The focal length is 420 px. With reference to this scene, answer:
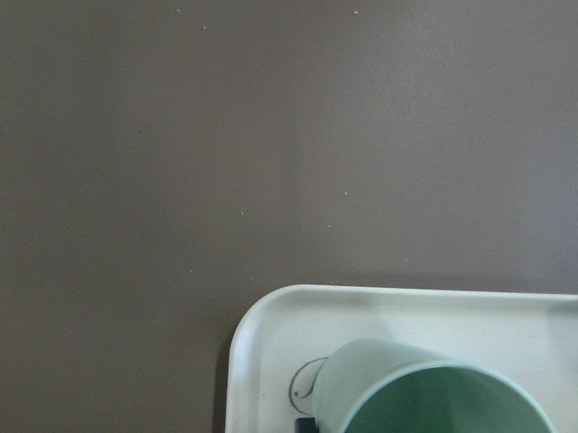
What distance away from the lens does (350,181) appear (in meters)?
0.23

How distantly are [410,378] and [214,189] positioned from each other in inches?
5.49

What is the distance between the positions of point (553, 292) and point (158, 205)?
0.710 ft

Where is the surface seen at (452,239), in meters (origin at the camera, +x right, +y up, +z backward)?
(0.088, -0.011, -0.228)

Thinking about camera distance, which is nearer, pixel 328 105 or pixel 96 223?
pixel 96 223

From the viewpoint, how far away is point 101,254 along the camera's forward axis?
0.21 m

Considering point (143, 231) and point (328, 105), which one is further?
point (328, 105)

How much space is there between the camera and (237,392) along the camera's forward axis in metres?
0.20

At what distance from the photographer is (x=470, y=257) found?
227 mm

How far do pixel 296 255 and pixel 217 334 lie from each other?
0.183 ft

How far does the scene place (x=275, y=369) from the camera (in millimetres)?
206

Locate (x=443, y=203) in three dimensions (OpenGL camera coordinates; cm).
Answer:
(8.5, 0.9, -23.1)

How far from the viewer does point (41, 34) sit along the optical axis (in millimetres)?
223

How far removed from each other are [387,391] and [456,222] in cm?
9.6

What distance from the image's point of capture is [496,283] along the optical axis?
0.742 feet

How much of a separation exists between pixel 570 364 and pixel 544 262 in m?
0.06

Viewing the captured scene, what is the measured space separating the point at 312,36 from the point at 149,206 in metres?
0.13

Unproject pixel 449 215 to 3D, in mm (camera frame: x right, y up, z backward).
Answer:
(87, 2, -230)

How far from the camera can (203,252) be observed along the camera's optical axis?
0.701ft

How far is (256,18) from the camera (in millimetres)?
237
